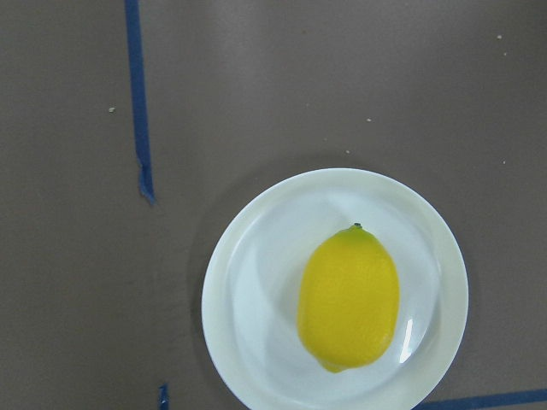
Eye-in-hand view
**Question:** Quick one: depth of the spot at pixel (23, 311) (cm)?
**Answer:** approx. 28.0 cm

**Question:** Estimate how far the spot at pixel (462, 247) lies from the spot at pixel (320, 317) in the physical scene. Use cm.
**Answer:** approx. 12.0 cm

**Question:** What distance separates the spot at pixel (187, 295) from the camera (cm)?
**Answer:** approx. 28.6 cm

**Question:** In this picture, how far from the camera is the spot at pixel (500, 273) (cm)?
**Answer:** approx. 29.7 cm

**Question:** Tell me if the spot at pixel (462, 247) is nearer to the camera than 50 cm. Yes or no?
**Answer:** yes

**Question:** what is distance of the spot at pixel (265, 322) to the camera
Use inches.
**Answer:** approx. 11.1 in

